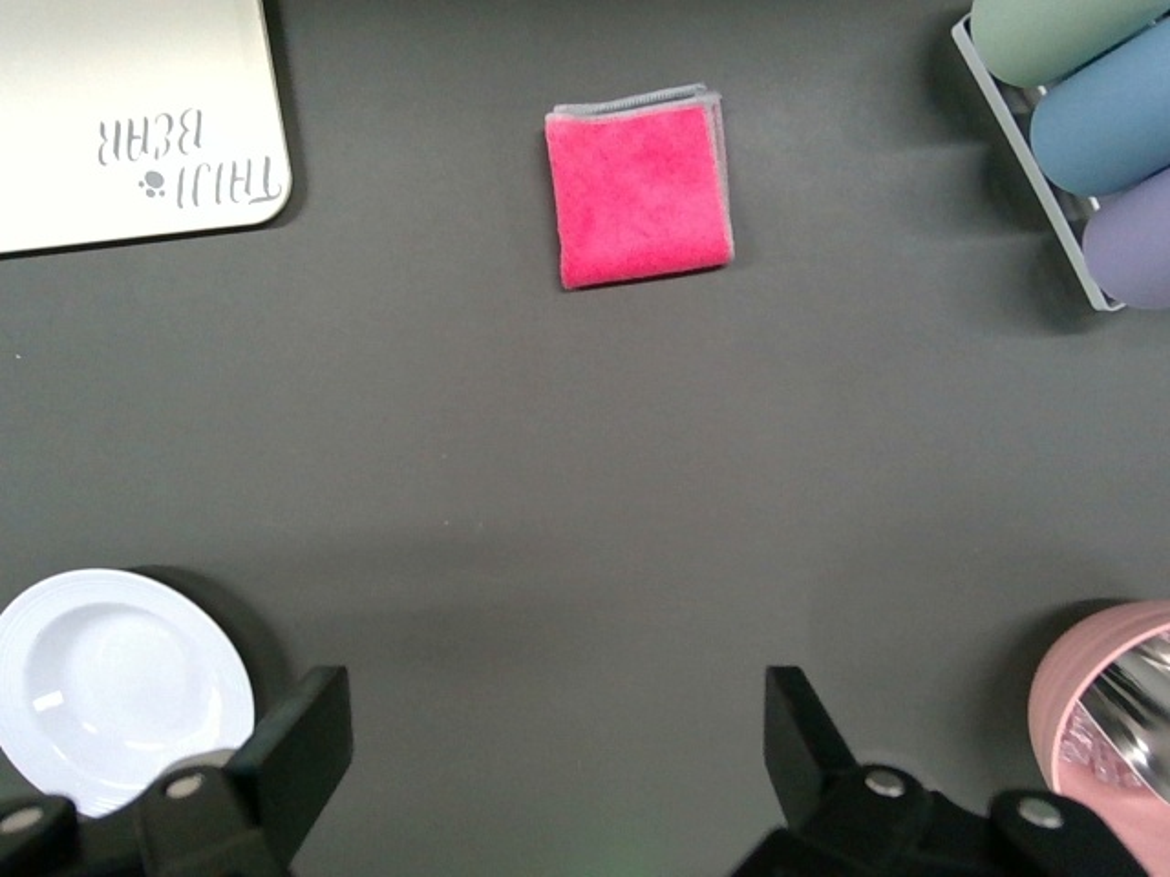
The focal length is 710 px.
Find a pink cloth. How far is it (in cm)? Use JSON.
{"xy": [640, 181], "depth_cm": 48.4}
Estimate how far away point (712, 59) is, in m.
0.48
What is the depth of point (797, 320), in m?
0.51
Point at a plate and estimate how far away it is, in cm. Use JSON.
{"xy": [123, 684], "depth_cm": 58.1}
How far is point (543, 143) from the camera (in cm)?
49.8
